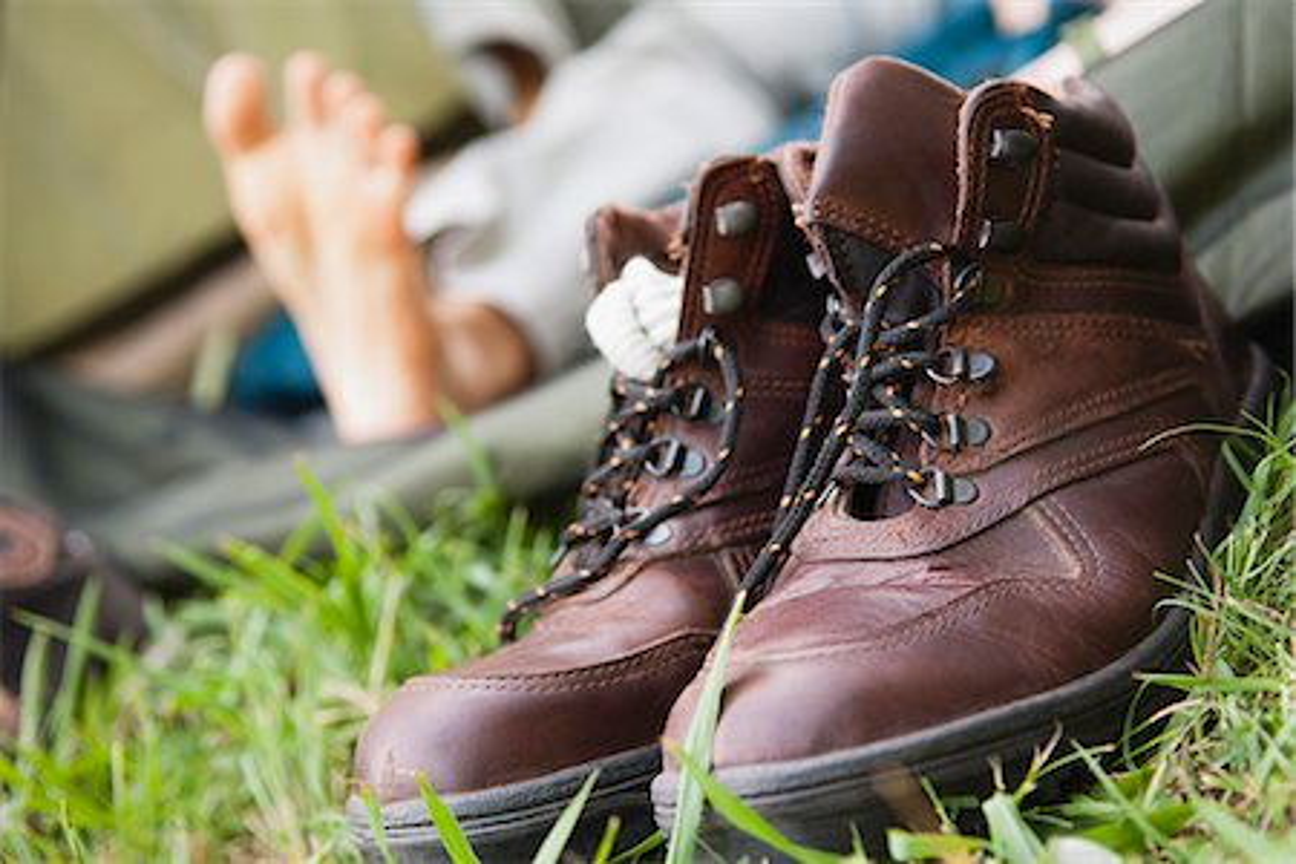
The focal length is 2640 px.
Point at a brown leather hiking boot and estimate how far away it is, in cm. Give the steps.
Pixel: (977, 453)
Endpoints: (874, 833), (1075, 84)
Span in pixels = sqrt((1075 - 874)^2 + (833 - 84)^2) = 776 px
Physical span ≈ 19.0 cm
Distance from the camera = focal length * physical span / span in pixels = 2640 * 19.0 / 776 = 64.6 cm
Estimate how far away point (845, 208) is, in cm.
64.1
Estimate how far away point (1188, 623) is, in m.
0.640
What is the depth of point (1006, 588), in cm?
62.7
